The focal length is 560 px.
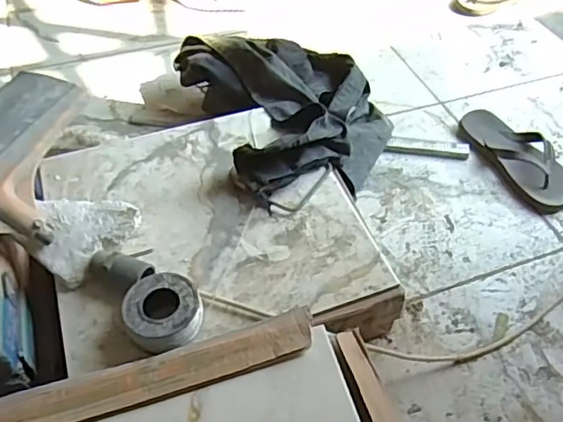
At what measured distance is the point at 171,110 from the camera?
3.737 ft

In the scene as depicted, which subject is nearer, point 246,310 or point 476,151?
point 246,310

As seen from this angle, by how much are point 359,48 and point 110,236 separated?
84.5 cm

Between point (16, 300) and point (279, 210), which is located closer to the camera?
point (16, 300)

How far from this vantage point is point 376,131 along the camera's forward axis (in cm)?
105.9

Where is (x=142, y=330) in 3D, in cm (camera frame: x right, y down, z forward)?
(-15.1, 13.0, 62.5)

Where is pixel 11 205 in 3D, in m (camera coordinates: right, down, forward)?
(-0.315, -0.006, 0.679)

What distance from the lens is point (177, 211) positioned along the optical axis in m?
0.796

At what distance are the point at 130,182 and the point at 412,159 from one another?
1.668 ft

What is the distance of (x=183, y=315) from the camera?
0.638 meters

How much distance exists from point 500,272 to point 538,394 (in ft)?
0.672

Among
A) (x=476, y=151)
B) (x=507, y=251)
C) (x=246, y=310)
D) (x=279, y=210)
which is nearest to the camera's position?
(x=246, y=310)

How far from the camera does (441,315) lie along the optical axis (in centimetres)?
81.0

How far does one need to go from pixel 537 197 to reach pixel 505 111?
0.886 feet

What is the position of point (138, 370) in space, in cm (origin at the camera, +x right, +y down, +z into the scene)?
(-14.7, 16.4, 59.0)

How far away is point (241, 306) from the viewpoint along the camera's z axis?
69.0 centimetres

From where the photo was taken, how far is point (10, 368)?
0.646 metres

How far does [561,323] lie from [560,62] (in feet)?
2.439

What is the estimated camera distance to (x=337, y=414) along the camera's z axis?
0.549 meters

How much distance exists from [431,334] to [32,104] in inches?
24.70

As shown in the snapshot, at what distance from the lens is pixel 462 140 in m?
1.082

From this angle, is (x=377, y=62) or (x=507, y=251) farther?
(x=377, y=62)

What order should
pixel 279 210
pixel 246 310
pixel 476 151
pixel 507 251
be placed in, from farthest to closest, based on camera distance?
pixel 476 151 > pixel 507 251 > pixel 279 210 > pixel 246 310
